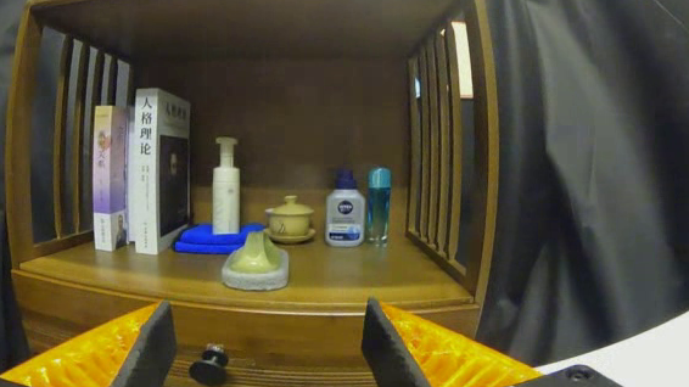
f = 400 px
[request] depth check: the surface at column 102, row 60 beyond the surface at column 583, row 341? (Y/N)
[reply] N
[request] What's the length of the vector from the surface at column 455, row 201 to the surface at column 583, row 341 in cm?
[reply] 80.8 centimetres
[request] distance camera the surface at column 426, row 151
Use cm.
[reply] 61.5 centimetres
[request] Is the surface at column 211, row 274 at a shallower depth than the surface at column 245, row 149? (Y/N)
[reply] Y
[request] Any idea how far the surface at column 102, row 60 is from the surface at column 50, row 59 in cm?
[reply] 52.5 centimetres
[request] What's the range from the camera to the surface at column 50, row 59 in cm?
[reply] 82.3 centimetres
